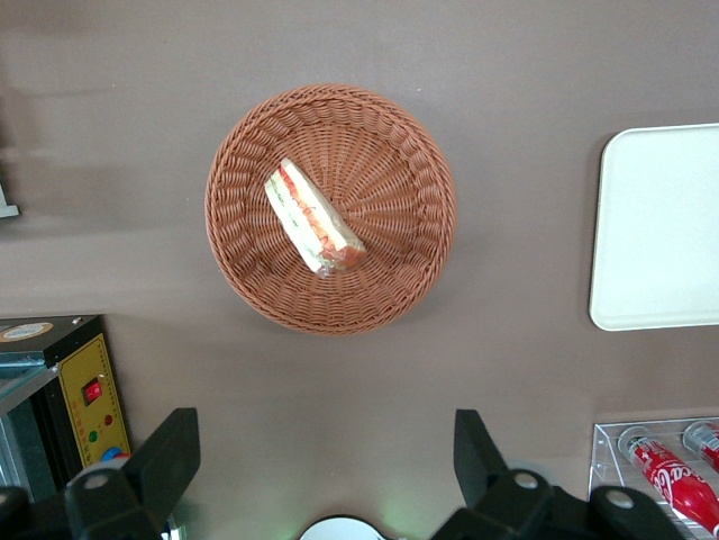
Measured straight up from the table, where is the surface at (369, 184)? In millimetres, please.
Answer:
17
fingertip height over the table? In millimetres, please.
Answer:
421
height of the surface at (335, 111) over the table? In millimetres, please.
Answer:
34
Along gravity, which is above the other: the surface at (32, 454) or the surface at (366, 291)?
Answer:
surface at (32, 454)
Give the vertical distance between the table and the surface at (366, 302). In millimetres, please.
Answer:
28
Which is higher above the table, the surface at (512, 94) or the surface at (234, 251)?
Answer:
surface at (234, 251)
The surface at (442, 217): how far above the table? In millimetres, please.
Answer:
55
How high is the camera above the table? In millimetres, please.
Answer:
565
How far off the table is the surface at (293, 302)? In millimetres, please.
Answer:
29
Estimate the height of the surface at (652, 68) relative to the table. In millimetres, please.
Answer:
0
